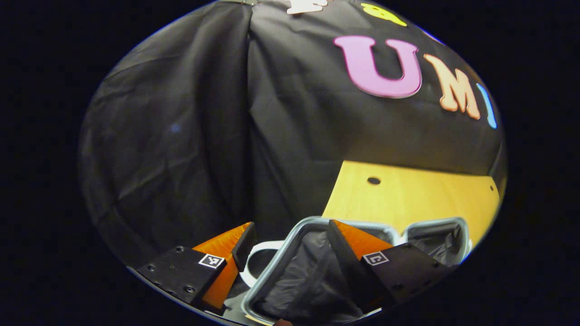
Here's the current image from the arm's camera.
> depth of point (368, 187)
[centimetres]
It's about 45.6 centimetres away.
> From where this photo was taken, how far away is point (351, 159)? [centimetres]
Somewhere near 63.3 centimetres.
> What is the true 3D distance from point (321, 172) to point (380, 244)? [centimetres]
The distance is about 65.3 centimetres.
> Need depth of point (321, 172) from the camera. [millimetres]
724 millimetres or so.
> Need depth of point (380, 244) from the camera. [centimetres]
About 7.8 centimetres from the camera.
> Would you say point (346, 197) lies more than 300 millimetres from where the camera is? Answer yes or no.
Yes
